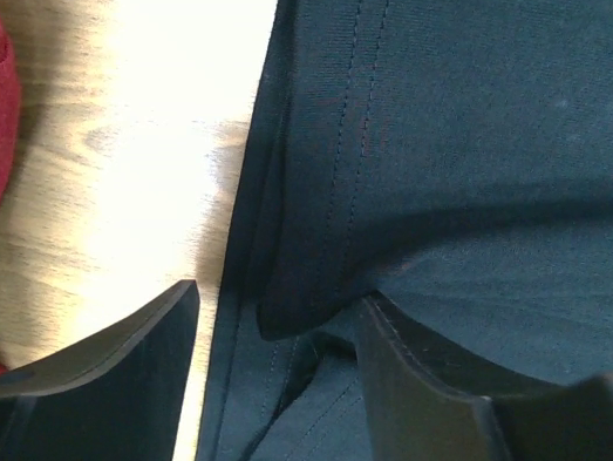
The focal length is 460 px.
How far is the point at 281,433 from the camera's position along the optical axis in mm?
182

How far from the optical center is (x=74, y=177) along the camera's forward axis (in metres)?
0.14

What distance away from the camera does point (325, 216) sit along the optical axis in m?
0.14

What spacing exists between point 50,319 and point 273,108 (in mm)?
116

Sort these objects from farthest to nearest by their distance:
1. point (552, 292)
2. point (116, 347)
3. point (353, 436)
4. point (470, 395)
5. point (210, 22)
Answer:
point (353, 436) > point (552, 292) > point (210, 22) > point (116, 347) > point (470, 395)

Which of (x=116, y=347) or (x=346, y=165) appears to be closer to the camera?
(x=116, y=347)

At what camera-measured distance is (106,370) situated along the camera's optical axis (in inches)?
3.09

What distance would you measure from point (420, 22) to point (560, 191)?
0.06 meters

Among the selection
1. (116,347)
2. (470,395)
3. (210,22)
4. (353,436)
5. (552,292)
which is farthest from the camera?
(353,436)

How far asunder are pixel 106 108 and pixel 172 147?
0.072 ft

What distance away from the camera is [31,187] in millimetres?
145

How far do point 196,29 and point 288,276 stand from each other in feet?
0.25

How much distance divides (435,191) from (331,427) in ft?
0.34

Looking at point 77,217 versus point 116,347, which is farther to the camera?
point 77,217

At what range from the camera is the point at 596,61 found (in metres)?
0.12

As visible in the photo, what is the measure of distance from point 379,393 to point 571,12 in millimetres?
105

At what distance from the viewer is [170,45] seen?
4.90 inches

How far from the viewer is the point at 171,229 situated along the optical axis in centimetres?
14.9

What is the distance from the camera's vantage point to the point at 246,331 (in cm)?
16.1

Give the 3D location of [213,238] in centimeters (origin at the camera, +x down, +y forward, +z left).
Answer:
(0.3, 14.9, 3.0)

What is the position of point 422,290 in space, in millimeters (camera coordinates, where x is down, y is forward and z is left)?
(19, 149, -37)

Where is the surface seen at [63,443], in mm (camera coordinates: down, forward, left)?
(30, 63, 35)
